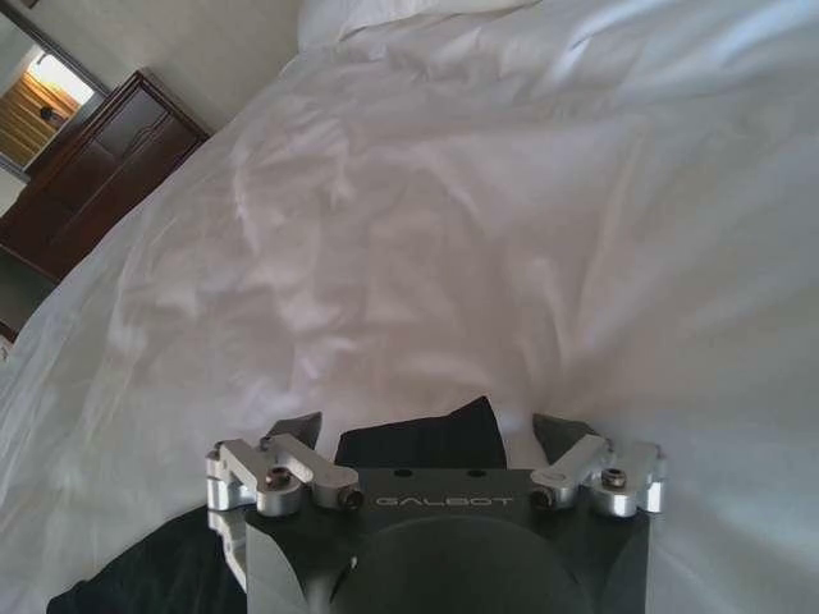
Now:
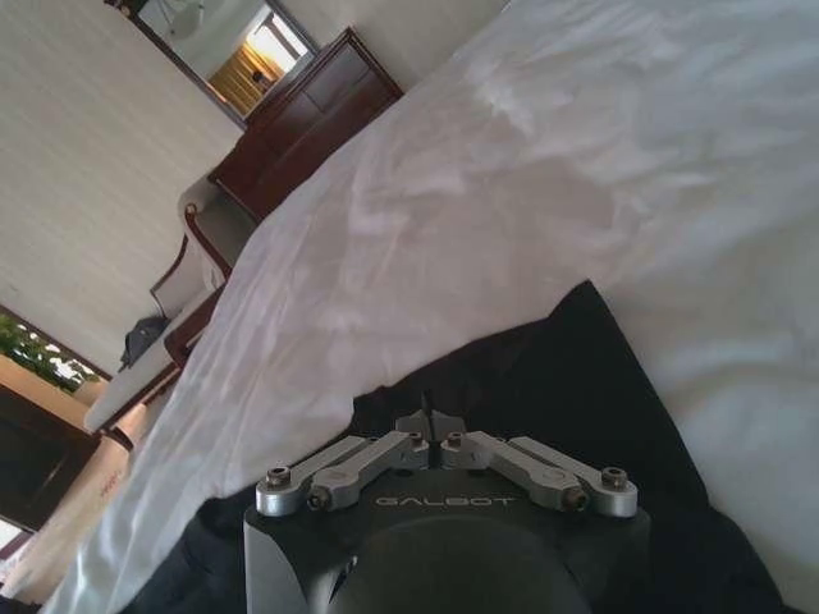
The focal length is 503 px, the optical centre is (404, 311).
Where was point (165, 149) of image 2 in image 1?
out of view
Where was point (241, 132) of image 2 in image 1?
[22, 184]
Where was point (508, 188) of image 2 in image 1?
[226, 321]
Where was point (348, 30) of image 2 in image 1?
[138, 73]
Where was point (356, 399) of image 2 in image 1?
[55, 601]
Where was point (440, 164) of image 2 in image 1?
[186, 272]
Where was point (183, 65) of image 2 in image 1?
out of view
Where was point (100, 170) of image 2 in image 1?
out of view
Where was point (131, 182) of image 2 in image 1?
out of view
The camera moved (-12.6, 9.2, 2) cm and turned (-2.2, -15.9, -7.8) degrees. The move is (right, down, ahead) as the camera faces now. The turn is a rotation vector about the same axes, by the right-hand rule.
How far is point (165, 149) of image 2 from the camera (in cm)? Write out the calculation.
In image 1: out of view, so can't triangulate
Depth ≈ 325.4 cm
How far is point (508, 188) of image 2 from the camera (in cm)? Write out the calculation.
In image 1: (226, 321)
Lens distortion: small
With the camera's turn undone = (226, 321) rotated by (2.2, 15.9, 7.8) degrees = (374, 288)
Parallax in x = 374 - 508 = -134 px
Pixels from centre = 374 - 404 = -30 px
Depth = (focal length · move right - pixels from centre · move ahead) / parallax = (503 · (-12.6) - (-30) · 2) / (-134) = (-6337.8 - (-60)) / (-134) = -6277.8 / (-134) = 46.8 cm
